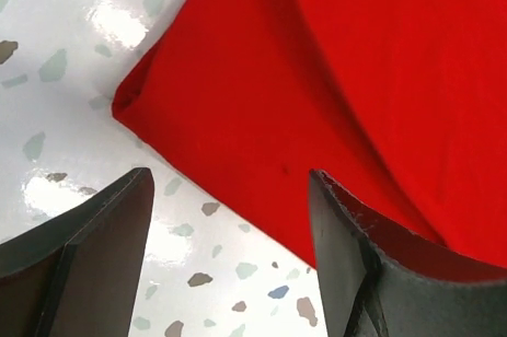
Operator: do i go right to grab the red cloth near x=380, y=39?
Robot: yep
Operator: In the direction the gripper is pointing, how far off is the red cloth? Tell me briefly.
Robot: About 14.2 centimetres, forward only.
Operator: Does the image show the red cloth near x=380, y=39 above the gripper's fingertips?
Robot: Yep.
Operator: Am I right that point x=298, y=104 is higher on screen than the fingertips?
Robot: Yep.
